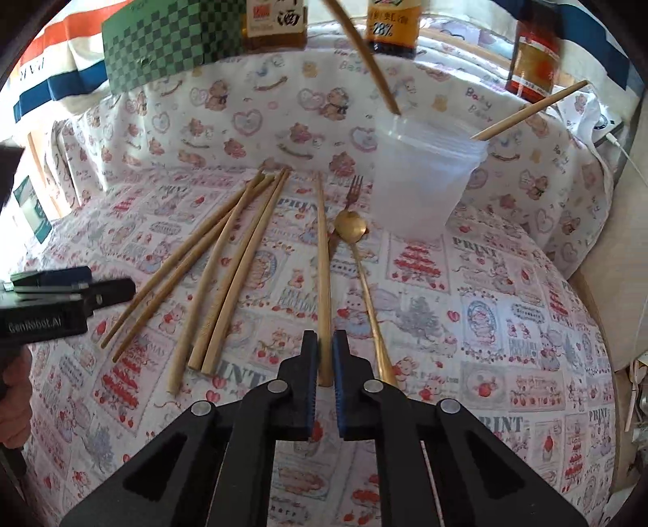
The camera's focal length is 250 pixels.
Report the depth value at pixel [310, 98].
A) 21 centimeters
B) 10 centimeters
A

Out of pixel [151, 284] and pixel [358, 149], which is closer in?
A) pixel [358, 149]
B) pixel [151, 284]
B

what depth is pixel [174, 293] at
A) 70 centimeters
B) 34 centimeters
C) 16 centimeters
C

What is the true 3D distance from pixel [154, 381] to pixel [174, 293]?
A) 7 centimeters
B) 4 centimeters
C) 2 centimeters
A

